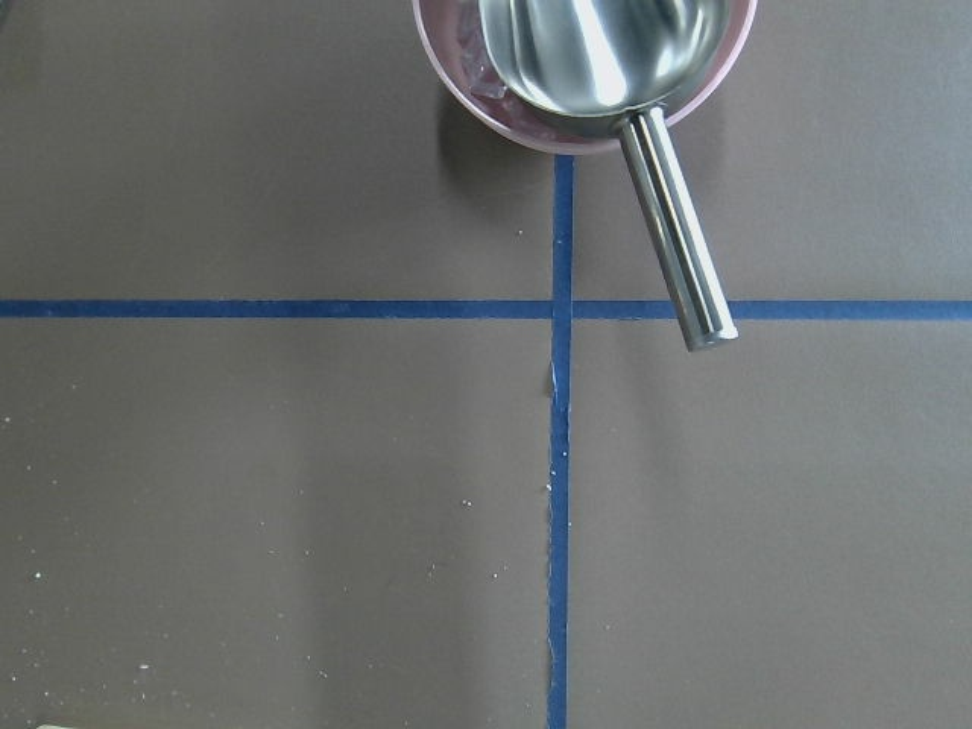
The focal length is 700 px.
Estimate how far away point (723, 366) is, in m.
0.366
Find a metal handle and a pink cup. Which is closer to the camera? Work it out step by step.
Metal handle: at (693, 287), depth ≈ 25.9 cm
Pink cup: at (504, 114), depth ≈ 32.6 cm
Compare the depths: 25.9 < 32.6
Answer: metal handle
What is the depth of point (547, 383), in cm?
37.3
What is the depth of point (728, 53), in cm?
28.8
